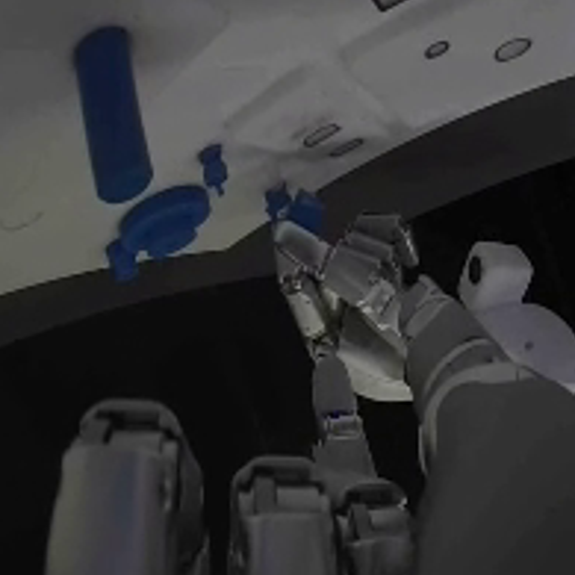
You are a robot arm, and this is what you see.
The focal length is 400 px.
Question: I'm trying to tell which is farther from the camera, point (308,60) or point (452,1).
Answer: point (308,60)

Question: whats closer to the camera point (387,107) or point (437,137)
Answer: point (387,107)

Question: What depth does the camera see point (346,175) at? (in centimeters) Number only.
Answer: 38.1

Question: Range to point (358,107)? (in centimeters) Number only.
Answer: 23.6

Question: depth of point (373,184)
(in centimeters) Number only.
Answer: 44.5

